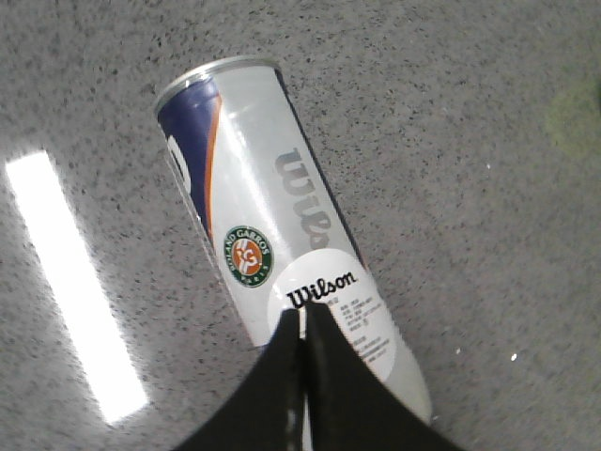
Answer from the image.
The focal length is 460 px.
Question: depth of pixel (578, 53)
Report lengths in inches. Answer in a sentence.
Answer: Pixel (578, 53) has a depth from the camera of 15.1 inches.

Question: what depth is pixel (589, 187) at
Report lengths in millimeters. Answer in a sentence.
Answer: Seen from the camera, pixel (589, 187) lies at a depth of 359 millimeters.

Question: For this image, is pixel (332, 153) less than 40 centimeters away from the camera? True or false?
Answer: True.

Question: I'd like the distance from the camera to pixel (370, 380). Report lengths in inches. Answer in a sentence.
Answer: The distance between the lens and pixel (370, 380) is 3.1 inches.

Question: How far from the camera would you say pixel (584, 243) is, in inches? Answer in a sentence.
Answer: The range from the camera to pixel (584, 243) is 13.7 inches.

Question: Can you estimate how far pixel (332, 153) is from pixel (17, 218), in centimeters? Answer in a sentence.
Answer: The real-world distance between pixel (17, 218) and pixel (332, 153) is approximately 19.6 centimeters.

